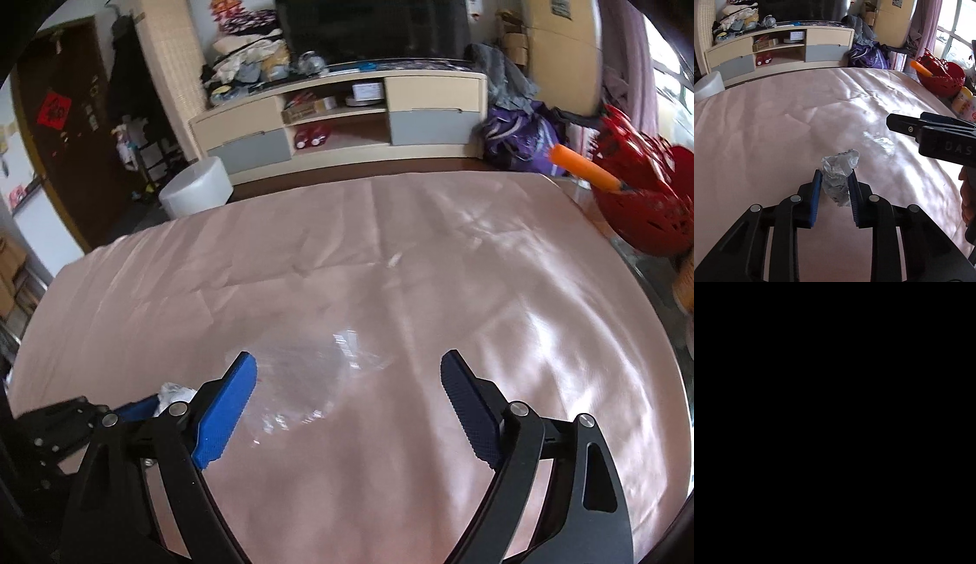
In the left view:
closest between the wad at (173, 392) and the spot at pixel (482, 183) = wad at (173, 392)
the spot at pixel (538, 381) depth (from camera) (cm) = 13
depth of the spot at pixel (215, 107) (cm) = 109
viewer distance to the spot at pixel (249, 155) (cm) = 121
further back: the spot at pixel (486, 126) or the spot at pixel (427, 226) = spot at pixel (486, 126)
